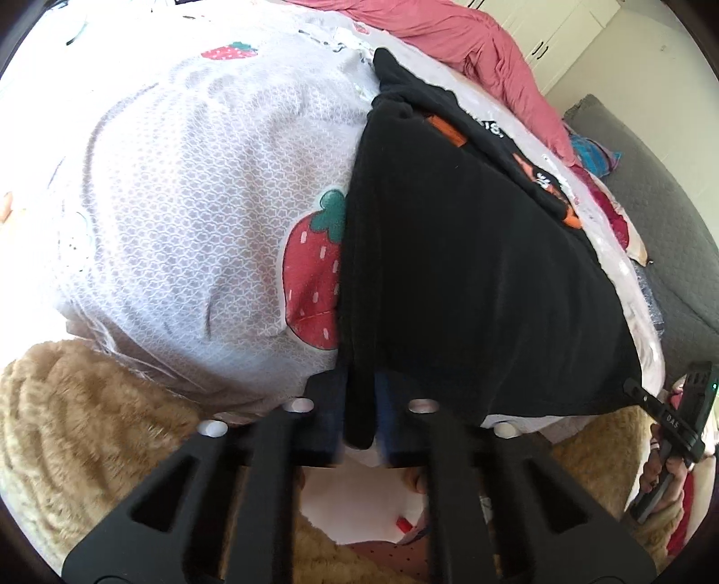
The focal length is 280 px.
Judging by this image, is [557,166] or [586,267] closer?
[586,267]

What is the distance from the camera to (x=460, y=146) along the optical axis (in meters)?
0.245

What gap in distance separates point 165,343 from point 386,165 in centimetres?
15.6

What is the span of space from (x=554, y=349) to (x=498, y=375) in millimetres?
76

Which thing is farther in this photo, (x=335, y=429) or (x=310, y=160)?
(x=310, y=160)

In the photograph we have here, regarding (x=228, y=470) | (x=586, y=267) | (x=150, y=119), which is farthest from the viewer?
(x=586, y=267)

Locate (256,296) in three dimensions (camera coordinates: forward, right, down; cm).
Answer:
(11.9, -4.6, 0.5)

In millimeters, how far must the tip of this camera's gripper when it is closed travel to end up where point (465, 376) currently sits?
59

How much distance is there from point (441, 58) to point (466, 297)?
1325mm

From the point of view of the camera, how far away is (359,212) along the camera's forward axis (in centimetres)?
11.7

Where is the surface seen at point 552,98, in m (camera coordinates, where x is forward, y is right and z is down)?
(1.896, 2.071, -2.022)

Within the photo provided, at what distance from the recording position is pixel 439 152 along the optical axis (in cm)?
15.4

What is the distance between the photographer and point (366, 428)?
3.90 inches

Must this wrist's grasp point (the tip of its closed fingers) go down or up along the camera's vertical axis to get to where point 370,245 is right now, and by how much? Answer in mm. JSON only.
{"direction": "up", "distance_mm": 52}

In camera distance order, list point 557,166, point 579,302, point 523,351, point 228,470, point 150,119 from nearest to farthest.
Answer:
point 228,470 → point 150,119 → point 523,351 → point 579,302 → point 557,166

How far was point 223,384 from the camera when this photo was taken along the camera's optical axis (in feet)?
0.506

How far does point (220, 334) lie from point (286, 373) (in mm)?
40

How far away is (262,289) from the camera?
0.391 ft

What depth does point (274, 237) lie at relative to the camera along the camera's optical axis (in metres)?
0.117

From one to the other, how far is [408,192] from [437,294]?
52mm

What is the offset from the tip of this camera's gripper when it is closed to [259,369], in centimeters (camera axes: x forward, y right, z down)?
(0.9, -5.4, 1.1)

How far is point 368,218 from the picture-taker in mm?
118

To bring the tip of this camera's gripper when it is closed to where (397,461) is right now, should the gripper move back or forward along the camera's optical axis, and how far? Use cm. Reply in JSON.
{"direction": "back", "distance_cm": 6.8}

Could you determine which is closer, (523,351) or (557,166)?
(523,351)

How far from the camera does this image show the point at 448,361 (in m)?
0.132

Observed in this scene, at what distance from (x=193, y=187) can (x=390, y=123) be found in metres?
0.108

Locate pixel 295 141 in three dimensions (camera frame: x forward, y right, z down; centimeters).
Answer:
(12.9, -3.4, -7.6)
